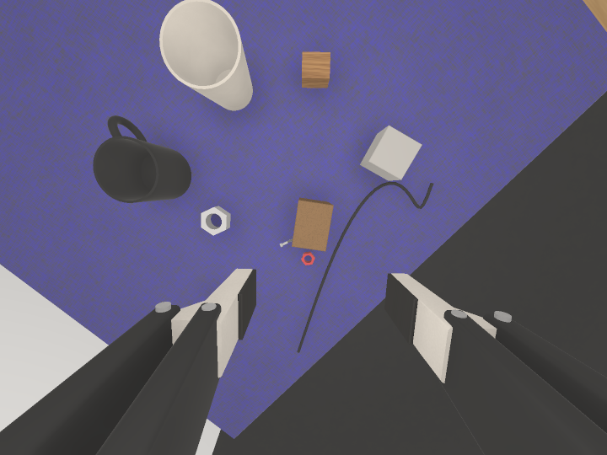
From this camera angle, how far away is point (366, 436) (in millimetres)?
1540

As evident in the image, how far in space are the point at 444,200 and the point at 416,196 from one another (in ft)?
0.147

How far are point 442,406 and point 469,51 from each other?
6.329 ft

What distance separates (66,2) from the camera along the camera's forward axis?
0.326 metres

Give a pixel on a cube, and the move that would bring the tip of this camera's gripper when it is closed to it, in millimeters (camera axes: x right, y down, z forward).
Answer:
(390,154), offset (106, -130, 183)

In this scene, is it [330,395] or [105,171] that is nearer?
[105,171]

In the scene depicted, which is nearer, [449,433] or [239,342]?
[239,342]

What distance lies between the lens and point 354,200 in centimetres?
37.2

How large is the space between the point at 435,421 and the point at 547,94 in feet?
6.338

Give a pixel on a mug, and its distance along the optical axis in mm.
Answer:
(137, 168), 354 mm

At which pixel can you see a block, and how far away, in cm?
(315, 69), 31.2 cm

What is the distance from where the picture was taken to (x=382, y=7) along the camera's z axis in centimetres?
32.7

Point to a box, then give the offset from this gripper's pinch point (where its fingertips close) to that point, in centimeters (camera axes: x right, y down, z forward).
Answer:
(312, 224), offset (0.2, -3.7, 17.8)

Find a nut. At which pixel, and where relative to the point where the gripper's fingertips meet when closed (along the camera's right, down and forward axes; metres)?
(308,262), offset (-0.002, 0.023, 0.255)

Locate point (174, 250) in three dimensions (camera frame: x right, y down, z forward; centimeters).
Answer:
(-21.2, 3.8, 38.7)

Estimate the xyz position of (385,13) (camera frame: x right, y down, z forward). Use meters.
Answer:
(0.115, -0.300, 0.328)

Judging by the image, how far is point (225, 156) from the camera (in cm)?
36.1

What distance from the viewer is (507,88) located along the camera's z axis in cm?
34.4

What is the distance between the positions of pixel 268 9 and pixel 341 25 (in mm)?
104

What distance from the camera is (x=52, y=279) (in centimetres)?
39.6

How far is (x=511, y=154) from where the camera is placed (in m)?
0.360

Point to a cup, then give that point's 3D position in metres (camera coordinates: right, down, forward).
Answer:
(206, 52), at (-0.121, -0.219, 0.294)

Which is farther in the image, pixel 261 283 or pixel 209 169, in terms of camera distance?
pixel 261 283
